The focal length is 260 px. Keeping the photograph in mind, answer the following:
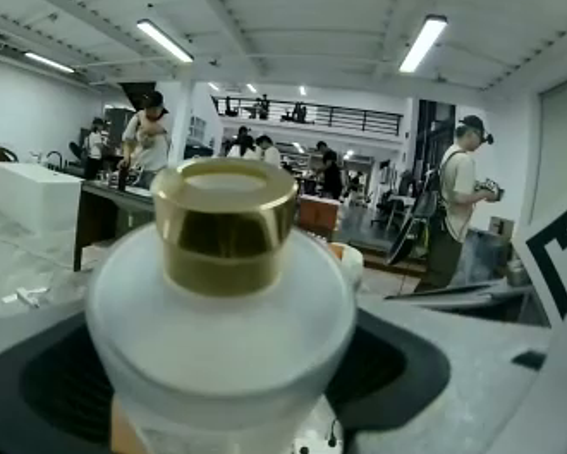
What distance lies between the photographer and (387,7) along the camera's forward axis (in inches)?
83.53

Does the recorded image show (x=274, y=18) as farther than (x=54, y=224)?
Yes

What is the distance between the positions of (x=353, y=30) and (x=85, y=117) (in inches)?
219.21

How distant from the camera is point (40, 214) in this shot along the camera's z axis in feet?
6.41

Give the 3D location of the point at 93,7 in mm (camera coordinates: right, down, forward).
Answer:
(-2401, -2862, 2029)

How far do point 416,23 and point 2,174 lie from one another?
529.0 cm

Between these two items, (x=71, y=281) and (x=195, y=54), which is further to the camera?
(x=195, y=54)

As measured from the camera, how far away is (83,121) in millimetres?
4290

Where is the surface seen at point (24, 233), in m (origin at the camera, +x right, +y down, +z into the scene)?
(-2.598, 0.211, 1.877)

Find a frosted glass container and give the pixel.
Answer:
[222,337]

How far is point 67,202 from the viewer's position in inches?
89.84

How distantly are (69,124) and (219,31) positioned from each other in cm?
403.6

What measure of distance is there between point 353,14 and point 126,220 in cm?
323.9

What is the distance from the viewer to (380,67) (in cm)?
345.4

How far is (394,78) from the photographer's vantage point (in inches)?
152.23

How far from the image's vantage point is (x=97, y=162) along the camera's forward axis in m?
3.94

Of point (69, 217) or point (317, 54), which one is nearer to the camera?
point (69, 217)

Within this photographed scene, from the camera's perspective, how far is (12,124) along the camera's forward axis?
3.18m
